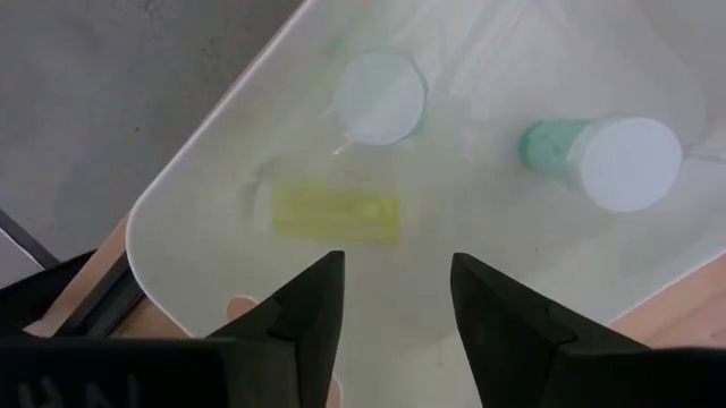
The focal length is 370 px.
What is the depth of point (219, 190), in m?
0.147
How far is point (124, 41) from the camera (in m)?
1.023
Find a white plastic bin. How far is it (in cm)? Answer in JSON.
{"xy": [525, 61], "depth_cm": 15.5}
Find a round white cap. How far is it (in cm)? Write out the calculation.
Location: (629, 160)
Edge pixels: (614, 119), (643, 208)
Apparent size = √((643 − 614)² + (208 − 119)²) = 94 px
Actual size ≈ 2.7 cm
Distance from the camera = focal length × actual size ÷ apparent size = 370 × 2.7 ÷ 94 = 10.6 cm
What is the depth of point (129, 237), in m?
0.111
